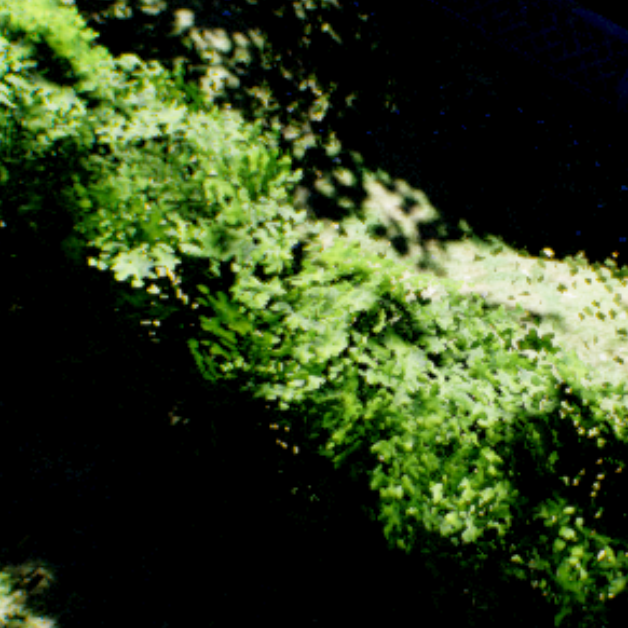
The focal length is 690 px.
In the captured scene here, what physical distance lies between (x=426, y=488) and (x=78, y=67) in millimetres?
3160

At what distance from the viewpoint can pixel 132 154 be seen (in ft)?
13.2

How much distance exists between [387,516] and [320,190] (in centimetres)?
449

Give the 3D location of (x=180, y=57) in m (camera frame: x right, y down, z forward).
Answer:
(-1.29, -2.71, 8.09)

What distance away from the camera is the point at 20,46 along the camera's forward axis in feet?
14.5

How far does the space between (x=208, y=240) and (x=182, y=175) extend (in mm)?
772

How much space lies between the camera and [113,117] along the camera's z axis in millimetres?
4071

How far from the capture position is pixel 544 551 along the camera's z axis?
2594 millimetres

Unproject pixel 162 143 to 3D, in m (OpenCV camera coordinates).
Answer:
(-0.82, -0.98, 4.44)

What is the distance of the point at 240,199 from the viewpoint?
152 inches

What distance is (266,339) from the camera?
10.2 feet

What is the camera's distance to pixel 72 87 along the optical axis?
434 centimetres

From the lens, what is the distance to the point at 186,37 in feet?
27.6

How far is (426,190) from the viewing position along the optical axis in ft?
23.8

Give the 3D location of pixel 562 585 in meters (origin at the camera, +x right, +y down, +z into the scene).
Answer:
(0.97, 1.07, 2.50)
